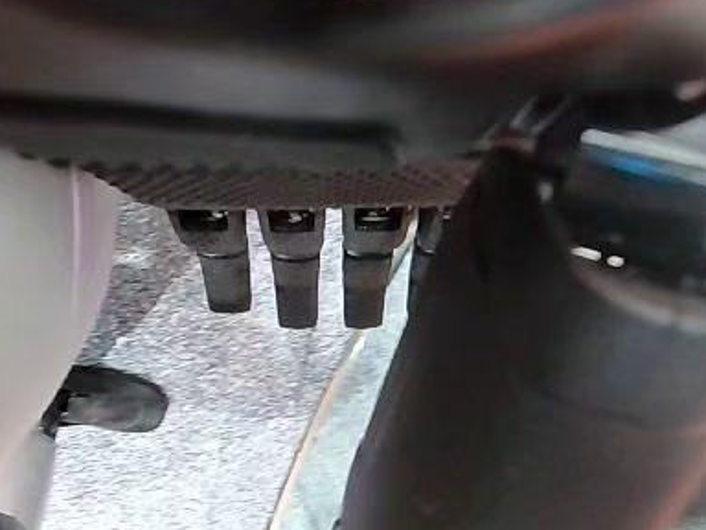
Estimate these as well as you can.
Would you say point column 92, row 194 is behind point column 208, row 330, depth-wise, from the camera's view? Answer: nope
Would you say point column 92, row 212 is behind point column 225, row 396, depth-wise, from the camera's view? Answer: nope
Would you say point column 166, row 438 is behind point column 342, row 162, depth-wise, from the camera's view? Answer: yep
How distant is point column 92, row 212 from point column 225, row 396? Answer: 58.7 cm
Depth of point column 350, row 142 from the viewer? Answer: 6.7 cm
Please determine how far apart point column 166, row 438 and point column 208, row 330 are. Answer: 15.1 cm
